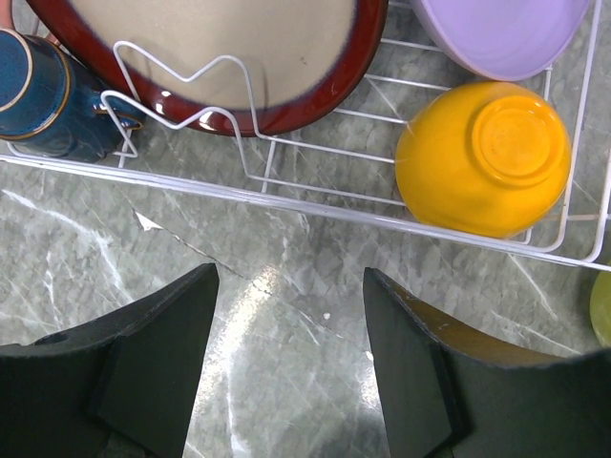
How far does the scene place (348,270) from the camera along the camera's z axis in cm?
29.1

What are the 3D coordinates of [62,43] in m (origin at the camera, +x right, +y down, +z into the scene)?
(-0.150, -0.117, 0.229)

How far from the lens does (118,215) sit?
301 millimetres

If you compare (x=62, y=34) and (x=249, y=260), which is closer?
(x=62, y=34)

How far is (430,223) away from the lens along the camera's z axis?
0.822 feet

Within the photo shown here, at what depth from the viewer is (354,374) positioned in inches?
11.28

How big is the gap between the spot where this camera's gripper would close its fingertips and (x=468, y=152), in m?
0.134

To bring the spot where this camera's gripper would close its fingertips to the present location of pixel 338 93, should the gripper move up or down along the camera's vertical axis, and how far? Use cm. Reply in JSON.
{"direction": "up", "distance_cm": 10.3}

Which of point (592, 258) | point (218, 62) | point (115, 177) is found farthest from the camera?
point (218, 62)

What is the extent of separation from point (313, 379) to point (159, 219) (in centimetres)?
17.5

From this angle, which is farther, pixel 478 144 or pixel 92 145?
pixel 92 145

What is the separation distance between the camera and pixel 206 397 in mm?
290

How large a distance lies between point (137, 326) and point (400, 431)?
7.0 centimetres

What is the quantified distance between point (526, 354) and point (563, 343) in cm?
26.8

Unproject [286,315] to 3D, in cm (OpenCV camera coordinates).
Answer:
(-1.3, 6.5, 29.1)

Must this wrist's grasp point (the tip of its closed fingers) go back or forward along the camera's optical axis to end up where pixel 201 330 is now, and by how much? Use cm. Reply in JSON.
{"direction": "back", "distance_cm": 1.9}

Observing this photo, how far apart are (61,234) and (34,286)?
0.048 meters

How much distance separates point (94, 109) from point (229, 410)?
0.771ft

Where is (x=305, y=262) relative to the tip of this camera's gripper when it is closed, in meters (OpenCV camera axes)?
(0.007, 0.007, 0.143)

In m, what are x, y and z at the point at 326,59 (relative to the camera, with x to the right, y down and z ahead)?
(0.013, -0.103, 0.223)

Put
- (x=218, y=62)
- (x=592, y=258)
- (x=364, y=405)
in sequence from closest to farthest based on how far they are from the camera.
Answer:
(x=592, y=258)
(x=218, y=62)
(x=364, y=405)

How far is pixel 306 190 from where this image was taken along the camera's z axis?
296 mm

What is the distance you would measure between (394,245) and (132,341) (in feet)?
0.779

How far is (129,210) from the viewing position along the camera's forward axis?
0.987ft

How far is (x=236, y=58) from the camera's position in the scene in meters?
0.213

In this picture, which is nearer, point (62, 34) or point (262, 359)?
point (62, 34)

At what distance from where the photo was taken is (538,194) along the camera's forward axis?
21.3cm
